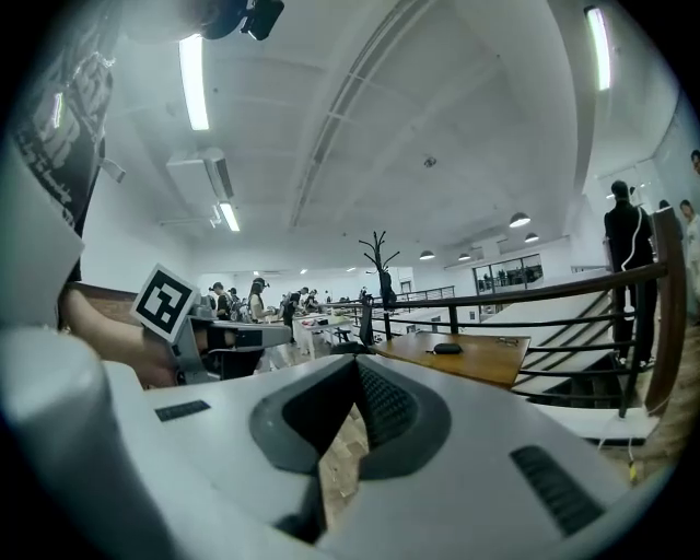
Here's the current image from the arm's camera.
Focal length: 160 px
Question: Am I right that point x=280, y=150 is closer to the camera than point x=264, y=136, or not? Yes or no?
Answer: no

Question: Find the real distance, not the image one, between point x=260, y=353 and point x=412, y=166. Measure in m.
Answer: ~3.96m

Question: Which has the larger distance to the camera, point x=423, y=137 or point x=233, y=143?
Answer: point x=423, y=137

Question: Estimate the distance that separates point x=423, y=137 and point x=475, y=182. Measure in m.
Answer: ~2.04m

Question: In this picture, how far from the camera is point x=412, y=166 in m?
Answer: ~3.04m

